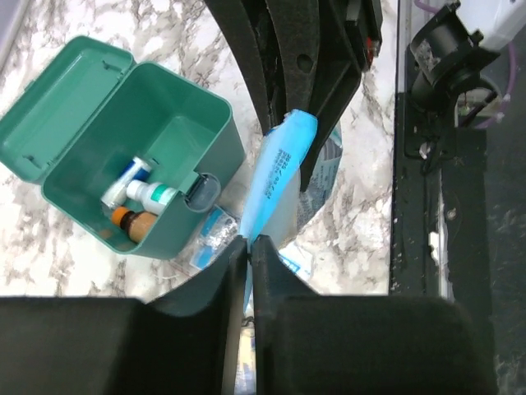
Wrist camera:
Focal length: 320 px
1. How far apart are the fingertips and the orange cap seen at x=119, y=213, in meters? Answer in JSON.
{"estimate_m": 0.364}
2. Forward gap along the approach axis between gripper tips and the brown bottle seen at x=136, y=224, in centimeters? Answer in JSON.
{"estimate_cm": 17.7}
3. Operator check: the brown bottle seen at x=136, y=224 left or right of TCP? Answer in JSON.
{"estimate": "left"}
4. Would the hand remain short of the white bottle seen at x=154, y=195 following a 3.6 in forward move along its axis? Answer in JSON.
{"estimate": true}
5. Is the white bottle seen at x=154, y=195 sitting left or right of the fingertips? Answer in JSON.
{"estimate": "left"}
